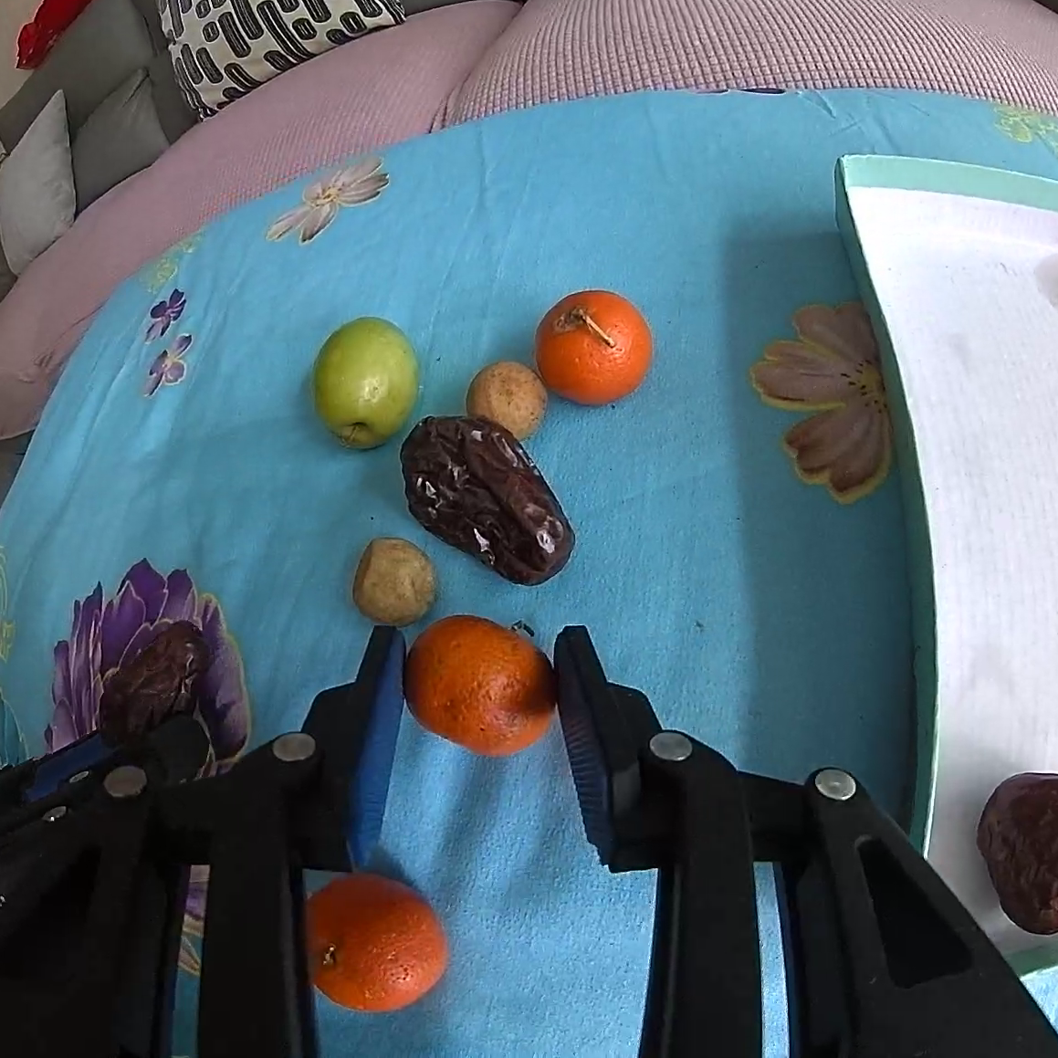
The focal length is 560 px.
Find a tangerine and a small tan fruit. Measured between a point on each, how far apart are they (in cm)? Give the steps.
Tangerine: pixel (595, 342), depth ≈ 15.0 cm
Small tan fruit: pixel (392, 578), depth ≈ 14.8 cm
Gap across the image ≈ 8.6 cm
Depth gap = 15.0 - 14.8 = 0.2 cm
Total distance = sqrt(gap across the image^2 + depth gap^2) = sqrt(8.6^2 + 0.2^2) = 8.6 cm
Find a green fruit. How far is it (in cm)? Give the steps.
Location: (367, 371)
Edge pixels: (318, 413), (413, 350)
Size in the image = sqrt((413 - 318)^2 + (413 - 350)^2) = 114 px
Actual size ≈ 4.0 cm
Depth = focal length * actual size / size in the image = 560 * 4.0 / 114 = 19.6 cm
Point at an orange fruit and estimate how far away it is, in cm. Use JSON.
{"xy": [478, 685], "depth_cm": 11.2}
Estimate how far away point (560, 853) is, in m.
0.114
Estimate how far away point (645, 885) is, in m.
0.102
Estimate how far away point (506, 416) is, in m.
0.163
